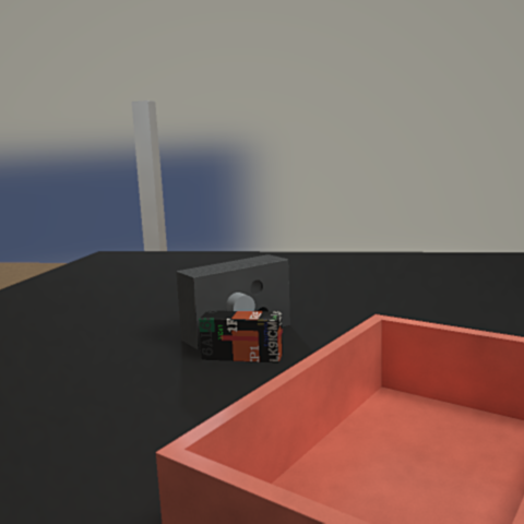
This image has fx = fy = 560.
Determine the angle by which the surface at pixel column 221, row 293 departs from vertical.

~0 deg

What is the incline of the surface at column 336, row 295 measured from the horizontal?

~0 deg

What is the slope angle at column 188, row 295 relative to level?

~90 deg

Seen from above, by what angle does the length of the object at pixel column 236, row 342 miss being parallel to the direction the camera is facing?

~79 deg

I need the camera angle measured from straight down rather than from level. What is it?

~78 deg

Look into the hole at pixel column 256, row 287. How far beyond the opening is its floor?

~0.4 cm

